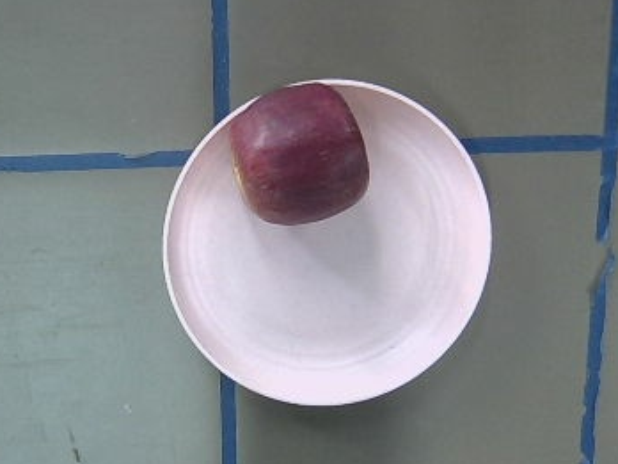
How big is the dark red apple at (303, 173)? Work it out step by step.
True size: about 7.4 cm
Edge pixels: (282, 88), (315, 221)
Apparent size = sqrt((315 - 282)^2 + (221 - 88)^2) = 137 px
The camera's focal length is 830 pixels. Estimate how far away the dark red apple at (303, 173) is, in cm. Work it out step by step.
Depth = focal length * true size / apparent size = 830 * 7.4 / 137 = 44.8 cm
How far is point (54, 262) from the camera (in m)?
0.529
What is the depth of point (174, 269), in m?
0.508
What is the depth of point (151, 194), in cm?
52.1
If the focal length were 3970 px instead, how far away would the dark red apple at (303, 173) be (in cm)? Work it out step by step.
Depth = focal length * true size / apparent size = 3970 * 7.4 / 137 = 214.4 cm
